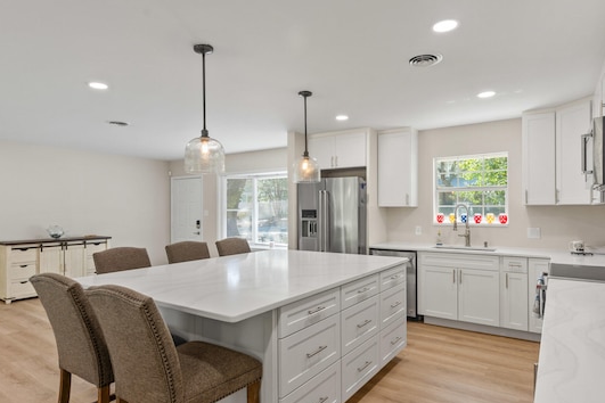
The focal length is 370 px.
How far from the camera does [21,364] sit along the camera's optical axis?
310cm

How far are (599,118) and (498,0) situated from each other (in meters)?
0.88

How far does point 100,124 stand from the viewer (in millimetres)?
4532

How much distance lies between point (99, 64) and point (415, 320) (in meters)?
4.01

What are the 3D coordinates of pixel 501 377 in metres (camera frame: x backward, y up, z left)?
(-2.81, -1.38, -1.57)

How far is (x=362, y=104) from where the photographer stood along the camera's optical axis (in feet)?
12.0

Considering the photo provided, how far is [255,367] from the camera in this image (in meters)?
1.72

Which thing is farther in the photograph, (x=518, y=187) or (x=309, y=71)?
(x=518, y=187)

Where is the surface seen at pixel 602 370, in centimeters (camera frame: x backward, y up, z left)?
(-93, -44, -78)

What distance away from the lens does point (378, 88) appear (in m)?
3.18

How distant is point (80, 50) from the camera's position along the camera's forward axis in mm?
2471

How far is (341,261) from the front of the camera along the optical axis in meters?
3.08

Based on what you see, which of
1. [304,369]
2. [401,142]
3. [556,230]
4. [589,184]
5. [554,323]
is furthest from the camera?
[401,142]

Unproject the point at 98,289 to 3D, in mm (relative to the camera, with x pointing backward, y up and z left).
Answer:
(-1484, -357, 820)

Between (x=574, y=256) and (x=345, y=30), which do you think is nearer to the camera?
(x=345, y=30)

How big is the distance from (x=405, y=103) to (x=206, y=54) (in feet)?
6.45

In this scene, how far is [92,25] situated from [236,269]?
5.80 ft

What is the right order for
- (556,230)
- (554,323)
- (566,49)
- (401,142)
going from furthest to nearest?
(401,142) > (556,230) > (566,49) > (554,323)

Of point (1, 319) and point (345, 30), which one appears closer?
point (345, 30)

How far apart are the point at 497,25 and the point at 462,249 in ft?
8.36

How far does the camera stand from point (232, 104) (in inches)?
143

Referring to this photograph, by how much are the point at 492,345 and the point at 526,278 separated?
75 cm

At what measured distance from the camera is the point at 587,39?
2265 mm
